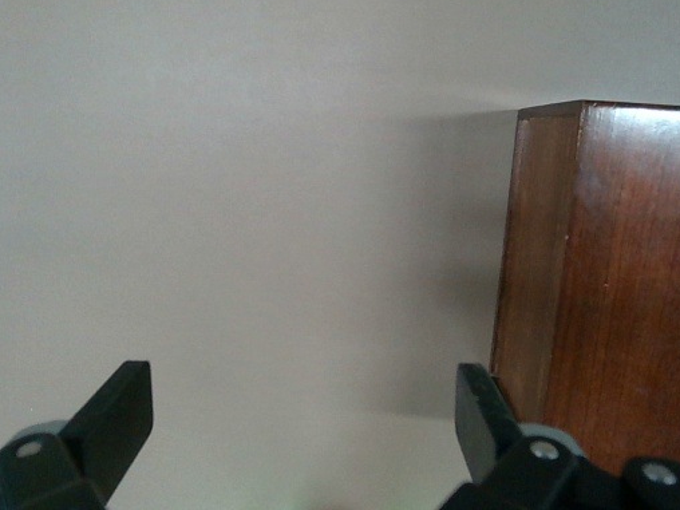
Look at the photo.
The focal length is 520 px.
Q1. How far is the dark wooden box at 633,283 in front of your fingers, counting only the gripper's forward direction (cm)? Just the number.
A1. 26.4

Q2. Give the horizontal offset in the image from the fingertips to the dark wooden box at 633,283. Answer in cm. Just the number. Count right as positive.
A2. 25.8

